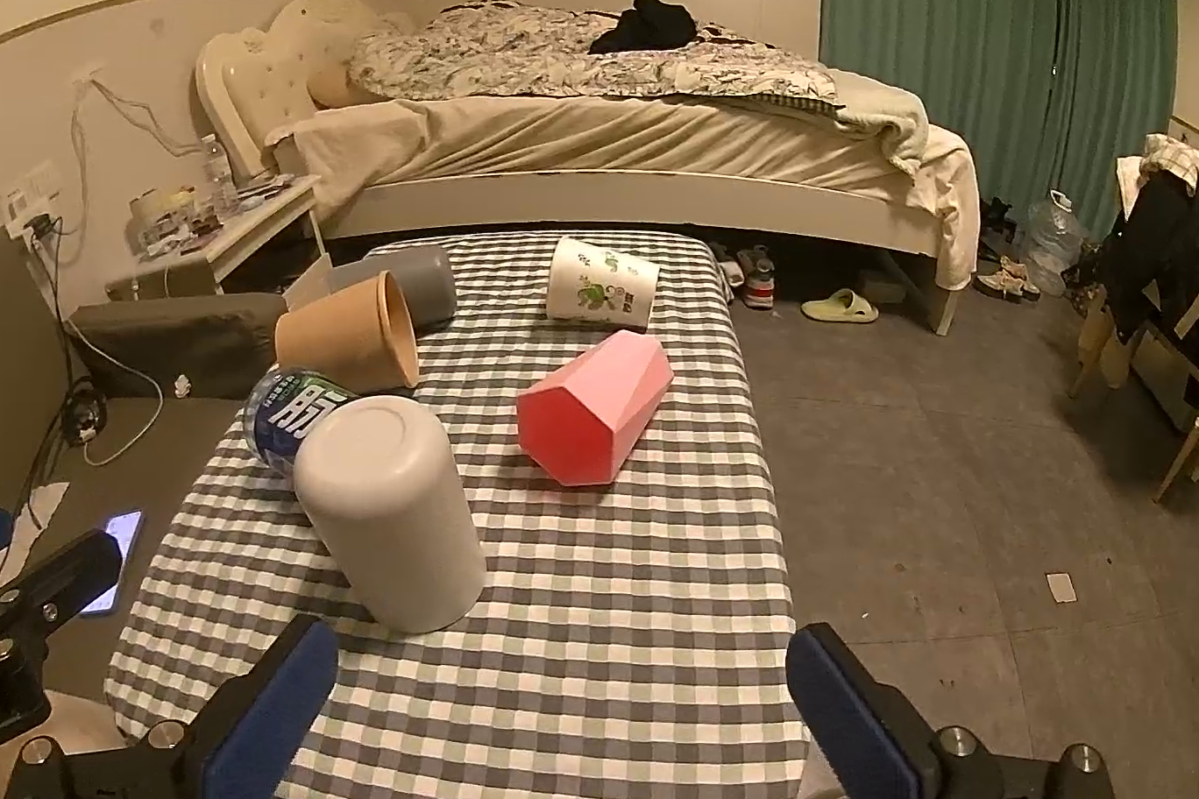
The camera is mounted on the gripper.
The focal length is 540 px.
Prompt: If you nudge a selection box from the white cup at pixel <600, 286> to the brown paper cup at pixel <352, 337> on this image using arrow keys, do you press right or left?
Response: left

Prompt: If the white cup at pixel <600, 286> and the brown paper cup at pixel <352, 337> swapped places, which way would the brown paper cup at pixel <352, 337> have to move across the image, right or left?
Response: right

